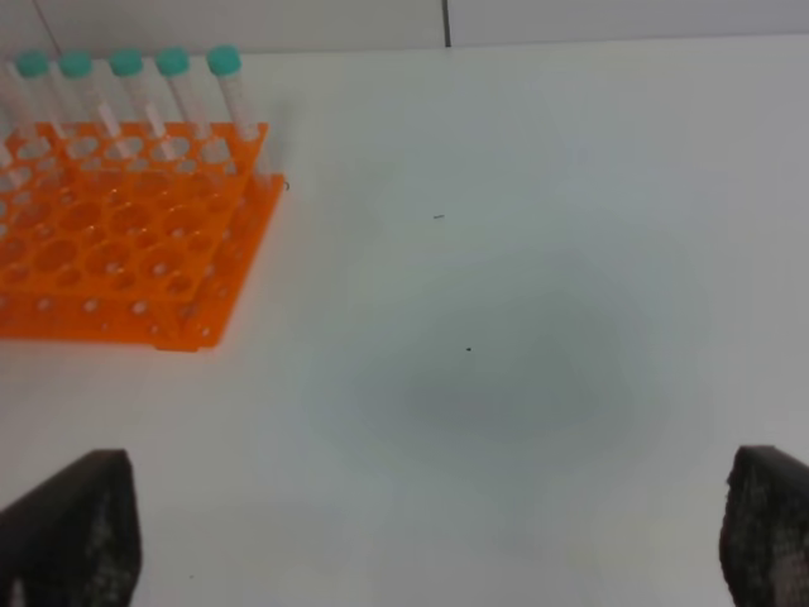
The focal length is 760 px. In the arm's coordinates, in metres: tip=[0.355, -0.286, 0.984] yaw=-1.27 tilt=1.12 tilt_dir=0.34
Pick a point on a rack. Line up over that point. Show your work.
Rack: at (114, 253)
Going straight down, the gripper lands: below the picture
Offset right in the picture ≈ -0.206 m
Offset up in the picture ≈ 0.296 m
Picture right, in the arm's axes = (cos(yaw), sin(yaw)) = (cos(-1.27), sin(-1.27)) = (0.296, -0.955)
Picture up, in the arm's axes = (-sin(yaw), cos(yaw)) = (0.955, 0.296)
Move = offset right × picture right + offset up × picture up = -0.206 × (0.296, -0.955) + 0.296 × (0.955, 0.296) = (0.222, 0.284) m
Target = tip + move = (0.355, -0.286) + (0.222, 0.284) = (0.577, -0.002) m
Length of the move = √(0.222² + 0.284²) = 0.360 m
Lined up to begin with (within 0.02 m)? 0.360 ≥ 0.02, so no
